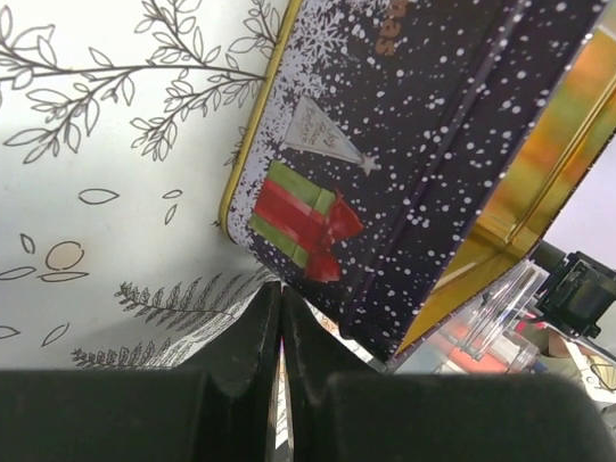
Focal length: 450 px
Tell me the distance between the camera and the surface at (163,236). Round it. 10 cm
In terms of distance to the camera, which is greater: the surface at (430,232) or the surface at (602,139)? The surface at (602,139)
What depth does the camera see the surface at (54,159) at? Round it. 7 cm
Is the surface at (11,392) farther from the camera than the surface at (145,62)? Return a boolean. False
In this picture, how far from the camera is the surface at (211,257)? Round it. 12 cm
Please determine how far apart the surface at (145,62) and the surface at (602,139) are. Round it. 21 cm
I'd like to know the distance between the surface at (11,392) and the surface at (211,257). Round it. 9 cm
